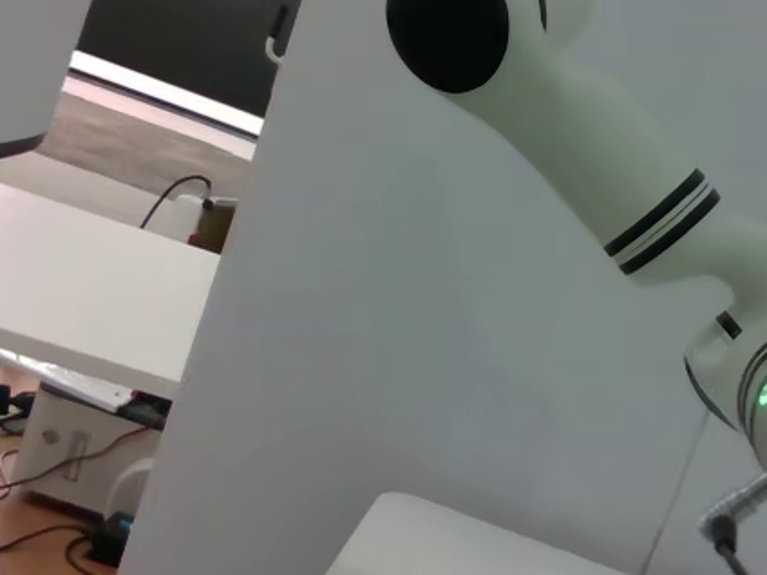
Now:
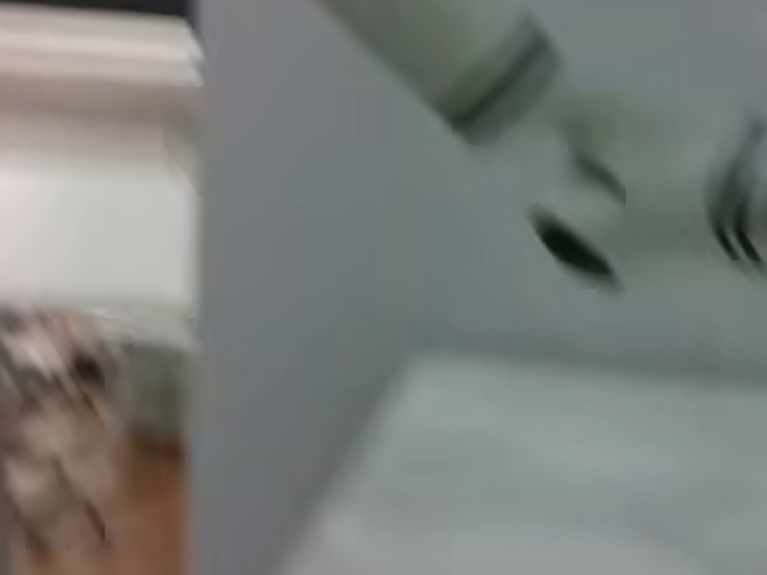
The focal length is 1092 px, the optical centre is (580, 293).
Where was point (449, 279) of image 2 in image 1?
[423, 362]
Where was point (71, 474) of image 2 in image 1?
out of view
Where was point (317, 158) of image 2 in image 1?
[335, 220]
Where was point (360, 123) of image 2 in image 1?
[384, 201]
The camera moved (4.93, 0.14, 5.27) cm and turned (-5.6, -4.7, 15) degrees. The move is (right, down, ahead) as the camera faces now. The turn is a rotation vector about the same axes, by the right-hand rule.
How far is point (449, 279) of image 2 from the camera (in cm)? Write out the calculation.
Match in image 1: (423, 362)
Lens distortion: small
Without the rotation = (423, 362) rotated by (5.6, 4.7, -15) degrees = (522, 282)
Shift in x = 522 - 449 = 73 px
Pixels from centre = 522 - 580 = -58 px
Depth = (focal length · move right - pixels from centre · move ahead) / shift = (1092 · 4.93 - (-58) · 5.27) / 73 = (5383.56 - (-305.66)) / 73 = 5689.22 / 73 = 77.9 cm
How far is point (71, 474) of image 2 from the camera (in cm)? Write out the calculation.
Match in image 1: out of view, so can't triangulate
Depth by eye ≈ 197.1 cm
